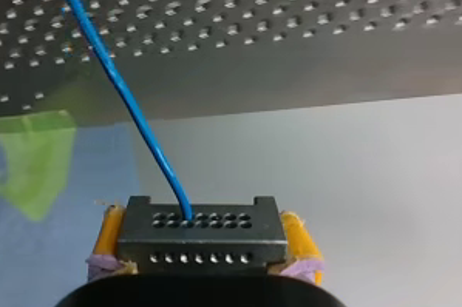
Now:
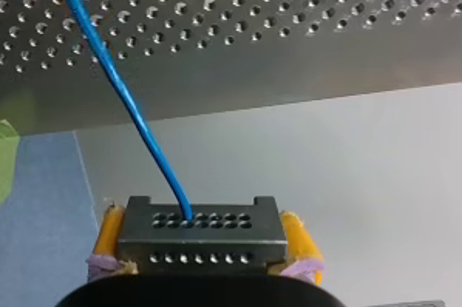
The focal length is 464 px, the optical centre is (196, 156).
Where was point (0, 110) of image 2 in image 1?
[58, 100]
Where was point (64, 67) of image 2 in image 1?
[129, 58]
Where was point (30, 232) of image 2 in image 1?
[69, 225]
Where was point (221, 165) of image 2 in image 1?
[261, 165]
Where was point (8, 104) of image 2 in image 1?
[67, 94]
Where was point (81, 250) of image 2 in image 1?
hidden
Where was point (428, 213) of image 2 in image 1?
out of view
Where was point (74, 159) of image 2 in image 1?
[118, 153]
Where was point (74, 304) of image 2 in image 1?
on the gripper
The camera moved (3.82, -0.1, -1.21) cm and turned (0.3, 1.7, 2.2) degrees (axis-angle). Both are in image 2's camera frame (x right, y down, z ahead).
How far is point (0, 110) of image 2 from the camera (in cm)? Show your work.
Same point in image 1: (58, 100)
Lens distortion: small
Corrected for the turn = (58, 100) rotated by (-0.3, -1.7, -2.2) degrees = (41, 108)
Parallax in x = 41 - 0 = 41 px
Pixels from centre = 41 - 196 = -155 px
Depth = (focal length * move right - pixels from centre * move ahead) / parallax = (464 * 3.82 - (-155) * (-1.21)) / 41 = (1772.48 - 187.55) / 41 = 1584.93 / 41 = 38.7 cm
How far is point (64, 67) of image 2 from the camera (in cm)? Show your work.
Same point in image 1: (129, 58)
Lens distortion: small
Corrected for the turn = (129, 58) rotated by (-0.3, -1.7, -2.2) degrees = (111, 63)
Parallax in x = 111 - 64 = 47 px
Pixels from centre = 111 - 196 = -85 px
Depth = (focal length * move right - pixels from centre * move ahead) / parallax = (464 * 3.82 - (-85) * (-1.21)) / 47 = (1772.48 - 102.85) / 47 = 1669.63 / 47 = 35.5 cm
